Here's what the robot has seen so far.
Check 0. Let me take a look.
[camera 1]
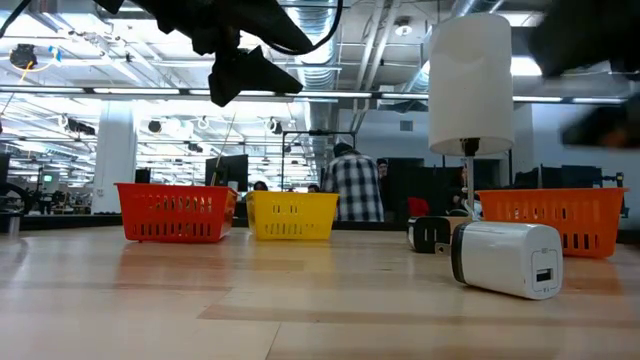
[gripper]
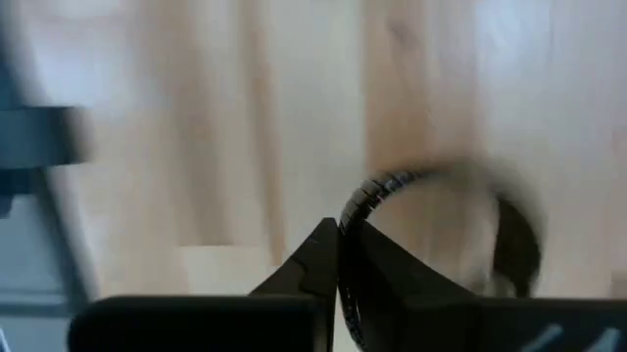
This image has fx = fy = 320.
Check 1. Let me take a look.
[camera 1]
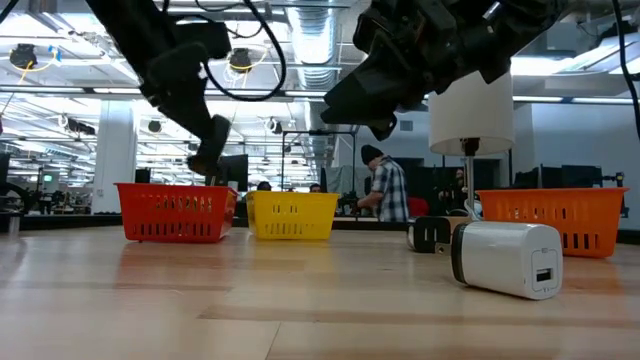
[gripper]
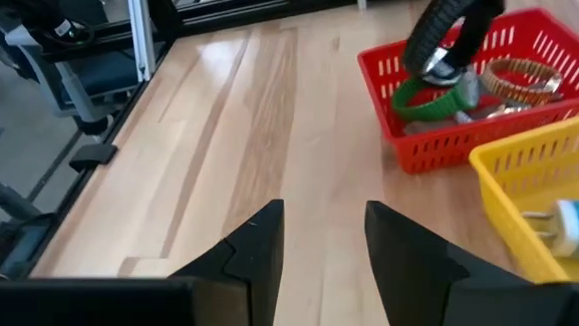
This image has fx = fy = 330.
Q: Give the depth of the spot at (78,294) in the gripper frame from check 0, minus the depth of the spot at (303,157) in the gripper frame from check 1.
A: -14.6 cm
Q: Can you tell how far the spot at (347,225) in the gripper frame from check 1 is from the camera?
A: 24.9 cm
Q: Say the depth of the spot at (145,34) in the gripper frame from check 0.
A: 11.6 cm
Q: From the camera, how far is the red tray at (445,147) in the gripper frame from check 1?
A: 23.0 cm
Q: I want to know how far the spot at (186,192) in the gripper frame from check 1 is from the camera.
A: 31.7 cm
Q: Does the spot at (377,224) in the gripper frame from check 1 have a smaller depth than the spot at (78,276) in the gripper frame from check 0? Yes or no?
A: yes
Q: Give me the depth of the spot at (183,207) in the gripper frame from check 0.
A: 13.5 cm
